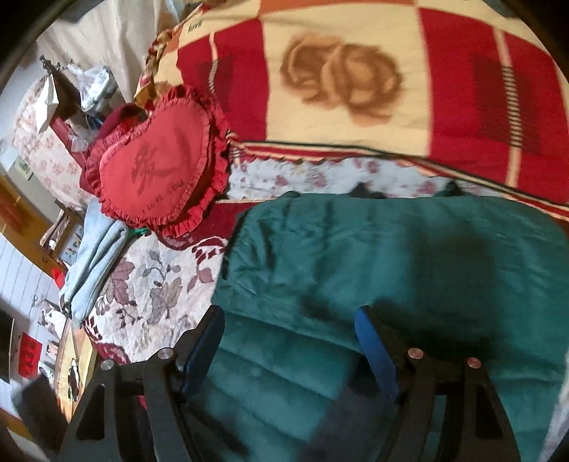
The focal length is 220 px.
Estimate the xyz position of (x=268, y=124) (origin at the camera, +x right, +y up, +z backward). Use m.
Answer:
(-0.032, 0.231, -0.348)

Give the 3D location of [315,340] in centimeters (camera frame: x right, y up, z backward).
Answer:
(2.7, -8.4, -19.6)

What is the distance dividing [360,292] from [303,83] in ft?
1.089

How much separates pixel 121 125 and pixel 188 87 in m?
0.268

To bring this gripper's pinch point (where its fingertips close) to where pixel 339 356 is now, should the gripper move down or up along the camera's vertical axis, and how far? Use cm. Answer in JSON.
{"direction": "down", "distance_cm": 5.6}

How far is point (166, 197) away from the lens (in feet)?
1.457

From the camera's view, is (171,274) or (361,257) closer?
(361,257)

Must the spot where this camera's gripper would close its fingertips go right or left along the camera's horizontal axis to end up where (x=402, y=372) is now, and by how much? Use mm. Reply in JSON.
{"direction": "right", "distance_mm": 40}

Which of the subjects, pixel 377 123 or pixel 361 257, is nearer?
pixel 361 257

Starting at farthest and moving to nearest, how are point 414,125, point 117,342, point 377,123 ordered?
point 117,342 > point 377,123 > point 414,125

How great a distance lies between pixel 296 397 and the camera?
0.166 m

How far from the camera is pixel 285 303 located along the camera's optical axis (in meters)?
0.211

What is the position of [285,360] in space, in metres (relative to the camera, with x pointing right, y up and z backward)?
(-0.001, -0.105, -0.195)

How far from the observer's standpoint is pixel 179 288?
41.2cm

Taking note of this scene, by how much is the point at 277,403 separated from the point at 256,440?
0.157 ft

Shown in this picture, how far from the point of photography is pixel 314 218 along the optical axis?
22.7 cm

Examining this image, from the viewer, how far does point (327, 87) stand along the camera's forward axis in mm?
268

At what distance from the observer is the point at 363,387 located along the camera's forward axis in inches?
5.84

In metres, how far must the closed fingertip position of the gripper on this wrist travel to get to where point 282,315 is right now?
0.090

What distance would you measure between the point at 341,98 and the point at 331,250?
0.243 m

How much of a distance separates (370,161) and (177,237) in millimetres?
461

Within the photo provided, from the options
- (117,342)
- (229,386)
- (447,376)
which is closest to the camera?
(447,376)

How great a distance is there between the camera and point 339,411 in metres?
0.145

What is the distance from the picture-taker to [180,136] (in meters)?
0.413

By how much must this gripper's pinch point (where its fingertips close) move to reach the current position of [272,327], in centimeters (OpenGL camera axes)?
(-1.6, -4.3, -9.5)

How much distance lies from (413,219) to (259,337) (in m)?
0.200

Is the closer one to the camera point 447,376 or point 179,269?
point 447,376
